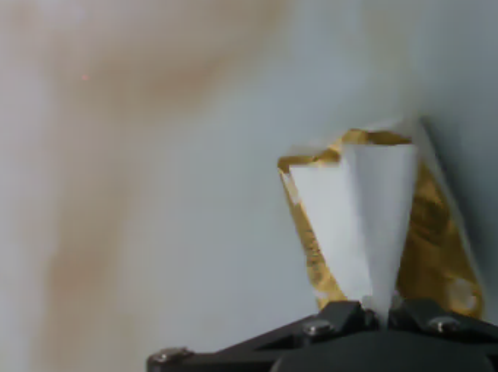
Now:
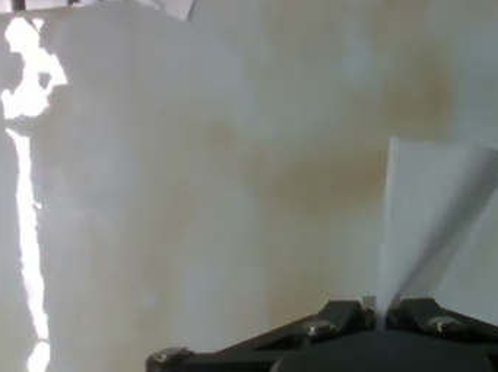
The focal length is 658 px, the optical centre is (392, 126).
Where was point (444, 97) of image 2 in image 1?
[282, 0]
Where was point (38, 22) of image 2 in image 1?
out of view
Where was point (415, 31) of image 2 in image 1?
out of view
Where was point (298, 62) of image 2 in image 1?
out of view
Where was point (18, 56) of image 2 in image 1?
out of view
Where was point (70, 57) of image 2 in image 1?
out of view
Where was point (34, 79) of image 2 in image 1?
out of view
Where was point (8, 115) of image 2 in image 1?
out of view
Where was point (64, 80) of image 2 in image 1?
out of view
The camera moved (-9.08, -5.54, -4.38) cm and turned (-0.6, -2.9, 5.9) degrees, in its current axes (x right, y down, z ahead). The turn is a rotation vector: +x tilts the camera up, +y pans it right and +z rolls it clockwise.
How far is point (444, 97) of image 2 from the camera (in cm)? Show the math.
Same point in image 1: (282, 0)
Lens distortion: small
Without the rotation = (282, 0) rotated by (0.6, 2.9, -5.9) degrees = (303, 4)
Disparity in x = 303 - 444 = -141 px
Pixels from centre = 303 - 392 = -89 px
Depth = (focal length · move right - pixels from centre · move ahead) / disparity = (658 · (-9.08) - (-89) · (-4.38)) / (-141) = (-5974.64 - 389.82) / (-141) = -6364.46 / (-141) = 45.1 cm
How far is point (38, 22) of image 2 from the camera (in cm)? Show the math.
Same point in image 1: out of view, so can't triangulate
Depth by eye ≈ 46.1 cm
